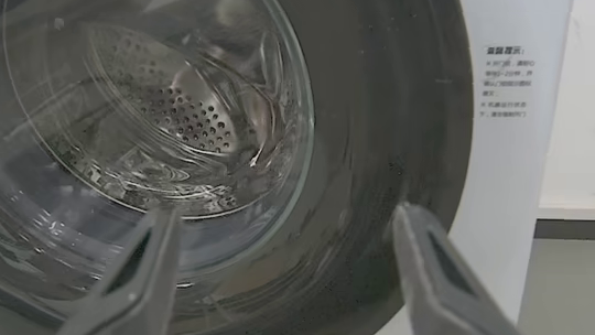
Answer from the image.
From the camera's point of view, is the spot at [133, 207] more than 9.1 inches away? (Y/N)
Y.
The spot at [177, 165] further away than the spot at [344, 223]? (Y/N)
Y.
what is distance of the spot at [101, 200] to the camera
I need it in inches.
20.2 inches.
